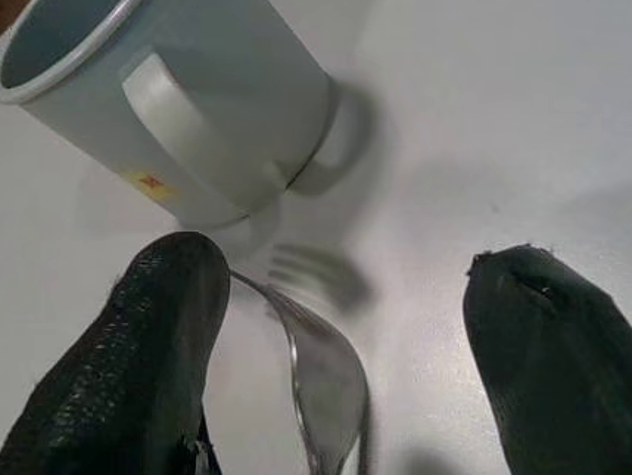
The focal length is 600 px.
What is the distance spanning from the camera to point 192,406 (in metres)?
0.079

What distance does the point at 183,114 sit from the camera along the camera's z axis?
0.530ft

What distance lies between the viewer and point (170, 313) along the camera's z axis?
7.4cm

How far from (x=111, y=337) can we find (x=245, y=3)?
0.143 metres

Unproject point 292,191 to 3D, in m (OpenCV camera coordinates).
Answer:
(-0.009, -0.017, 0.217)

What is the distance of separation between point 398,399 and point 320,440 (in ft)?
0.080

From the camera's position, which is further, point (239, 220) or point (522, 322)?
point (239, 220)

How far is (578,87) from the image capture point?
0.170 m

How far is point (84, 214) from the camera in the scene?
286mm

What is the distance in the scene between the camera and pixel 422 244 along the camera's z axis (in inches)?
6.92

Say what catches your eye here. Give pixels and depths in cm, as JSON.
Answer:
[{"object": "shiny metal fork", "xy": [324, 410], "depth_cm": 14.9}]

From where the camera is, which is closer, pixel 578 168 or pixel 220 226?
pixel 578 168

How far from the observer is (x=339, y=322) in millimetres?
179

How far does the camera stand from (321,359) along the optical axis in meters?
0.158

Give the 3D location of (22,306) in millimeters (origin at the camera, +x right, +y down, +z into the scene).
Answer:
(-140, 33, 281)

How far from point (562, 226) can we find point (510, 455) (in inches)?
3.15

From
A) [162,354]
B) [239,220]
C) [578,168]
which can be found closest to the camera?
[162,354]
